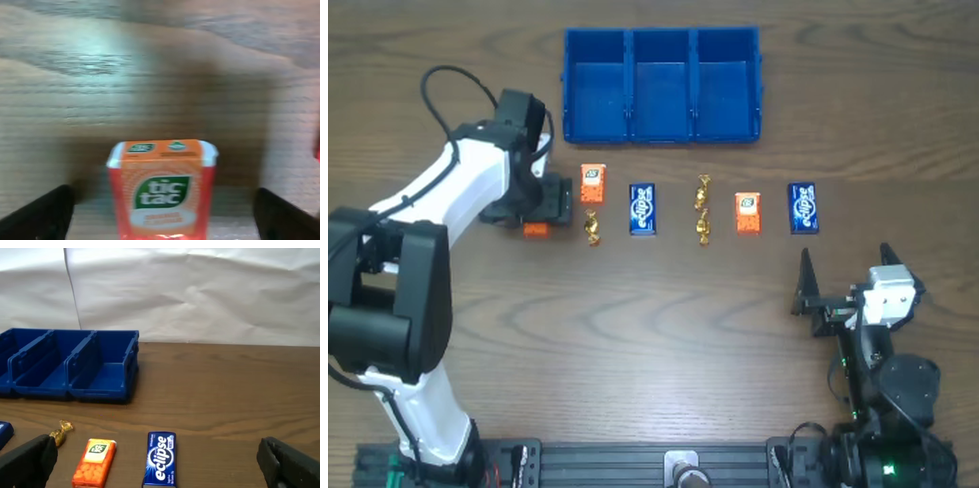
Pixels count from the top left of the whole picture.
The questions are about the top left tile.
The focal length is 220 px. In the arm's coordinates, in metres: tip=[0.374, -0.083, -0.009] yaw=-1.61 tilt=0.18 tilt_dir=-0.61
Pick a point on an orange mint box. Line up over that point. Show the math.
Orange mint box: pixel (162, 190)
Spot straight below the gripper: (159, 200)
Gap right in the image ≈ 0.000 m
Gap up in the image ≈ 0.014 m
Image right, in the arm's axes = (cos(yaw), sin(yaw)) = (cos(-1.61), sin(-1.61)) = (-0.039, -0.999)
Image up, in the arm's axes = (-sin(yaw), cos(yaw)) = (0.999, -0.039)
Move = gap right * image right + gap up * image up = 0.000 * (-0.039, -0.999) + 0.014 * (0.999, -0.039) = (0.014, -0.001) m
Target = tip + move = (0.374, -0.083) + (0.014, -0.001) = (0.388, -0.084) m
Distance to move = sqrt(0.014^2 + (-0.001)^2) = 0.014 m
Lined up already (within 0.02 m)? 0.014 < 0.02, so yes
